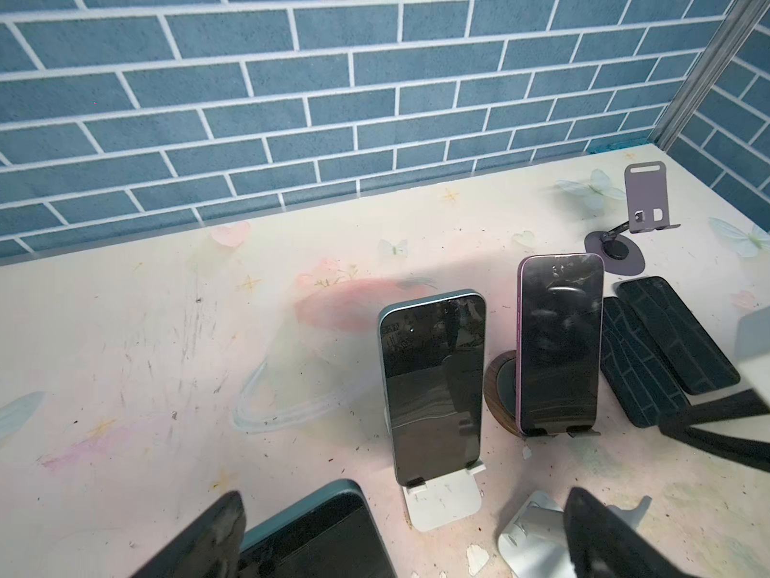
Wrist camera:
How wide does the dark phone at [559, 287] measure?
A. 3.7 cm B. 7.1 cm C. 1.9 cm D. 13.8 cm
B.
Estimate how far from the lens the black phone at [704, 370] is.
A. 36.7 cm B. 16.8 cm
A.
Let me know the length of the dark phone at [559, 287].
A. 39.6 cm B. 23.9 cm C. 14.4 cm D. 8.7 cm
C.
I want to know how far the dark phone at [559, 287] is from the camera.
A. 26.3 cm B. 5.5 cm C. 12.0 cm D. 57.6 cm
A.
